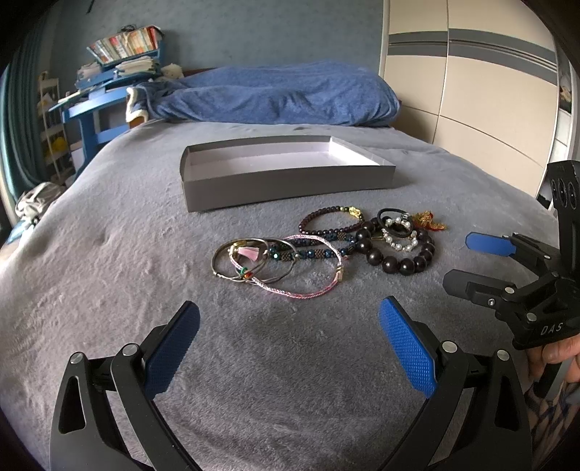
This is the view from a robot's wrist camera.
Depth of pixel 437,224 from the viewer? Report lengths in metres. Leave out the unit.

0.226

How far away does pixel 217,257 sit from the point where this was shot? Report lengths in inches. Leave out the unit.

6.8

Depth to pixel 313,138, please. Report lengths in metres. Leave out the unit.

0.415

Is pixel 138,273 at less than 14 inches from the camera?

yes

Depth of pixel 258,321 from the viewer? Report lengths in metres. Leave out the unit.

0.127

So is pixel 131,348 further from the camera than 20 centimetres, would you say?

no

